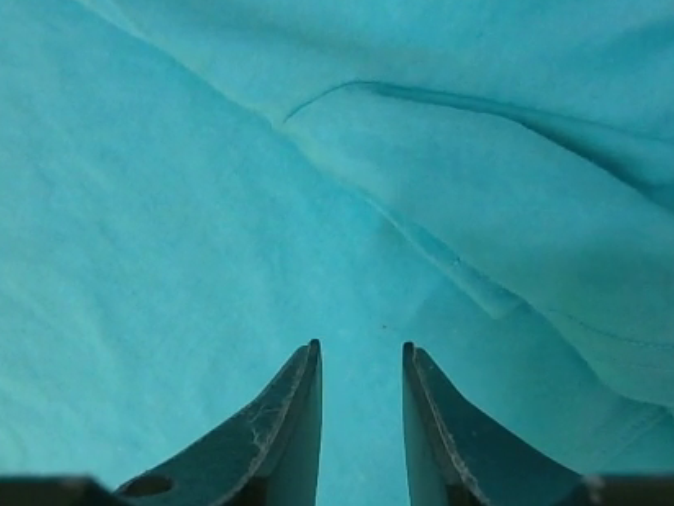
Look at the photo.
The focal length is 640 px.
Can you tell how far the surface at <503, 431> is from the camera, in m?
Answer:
0.093 m
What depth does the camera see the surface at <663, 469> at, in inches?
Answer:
6.5 in
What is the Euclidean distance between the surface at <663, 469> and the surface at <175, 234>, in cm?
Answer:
15.5 cm
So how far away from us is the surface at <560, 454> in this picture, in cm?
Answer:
17.3 cm
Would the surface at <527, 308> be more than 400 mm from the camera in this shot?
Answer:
no
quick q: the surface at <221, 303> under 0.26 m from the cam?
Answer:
yes
